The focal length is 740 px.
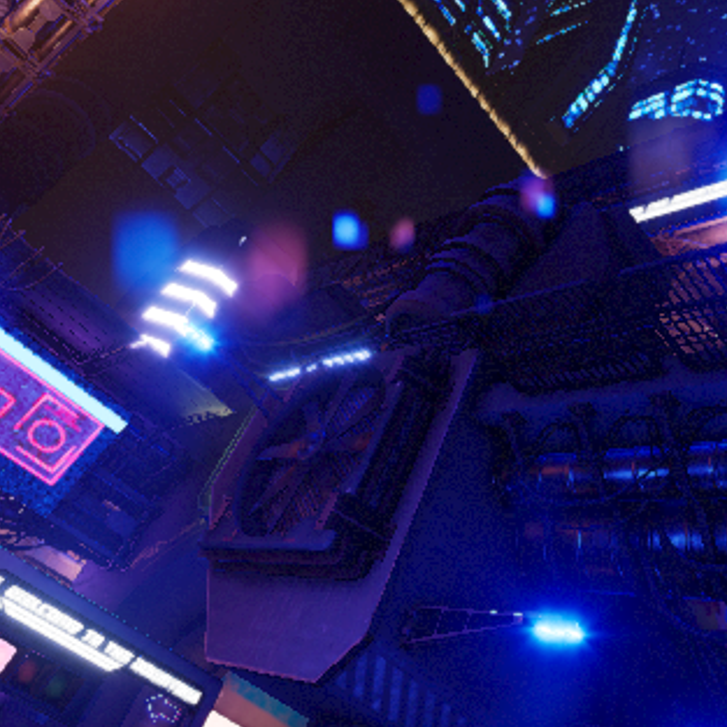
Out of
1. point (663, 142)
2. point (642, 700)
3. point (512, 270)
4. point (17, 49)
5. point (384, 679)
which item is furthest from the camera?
point (663, 142)

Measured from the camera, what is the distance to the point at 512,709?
1409 centimetres

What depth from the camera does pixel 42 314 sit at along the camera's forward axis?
28504 mm

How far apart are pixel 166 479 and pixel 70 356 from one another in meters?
7.04

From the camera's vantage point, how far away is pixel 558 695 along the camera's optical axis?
49.0 feet

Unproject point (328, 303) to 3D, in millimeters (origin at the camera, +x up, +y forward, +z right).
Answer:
(3441, 39748, -1640)

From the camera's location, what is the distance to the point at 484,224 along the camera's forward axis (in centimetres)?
2478

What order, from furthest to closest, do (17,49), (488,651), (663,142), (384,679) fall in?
1. (663,142)
2. (17,49)
3. (488,651)
4. (384,679)

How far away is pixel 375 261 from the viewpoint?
70.4 metres

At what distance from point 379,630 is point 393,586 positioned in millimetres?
635

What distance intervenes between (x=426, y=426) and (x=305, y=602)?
351 centimetres

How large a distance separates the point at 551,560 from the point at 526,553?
2.36 ft

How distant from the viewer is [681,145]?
4537 cm

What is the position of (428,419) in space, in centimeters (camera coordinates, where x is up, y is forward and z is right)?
(-93, 1431, 129)

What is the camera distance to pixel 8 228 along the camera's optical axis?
2428cm

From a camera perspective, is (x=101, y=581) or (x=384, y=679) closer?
(x=384, y=679)

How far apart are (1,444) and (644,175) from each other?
135ft

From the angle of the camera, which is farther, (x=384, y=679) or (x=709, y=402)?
(x=384, y=679)

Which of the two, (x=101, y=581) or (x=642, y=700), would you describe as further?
(x=101, y=581)

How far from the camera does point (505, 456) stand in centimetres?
1474

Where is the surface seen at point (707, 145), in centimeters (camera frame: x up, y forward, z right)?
(1427, 4477, 2269)

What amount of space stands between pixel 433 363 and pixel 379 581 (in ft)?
13.1

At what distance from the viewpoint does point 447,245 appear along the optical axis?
78.2 ft
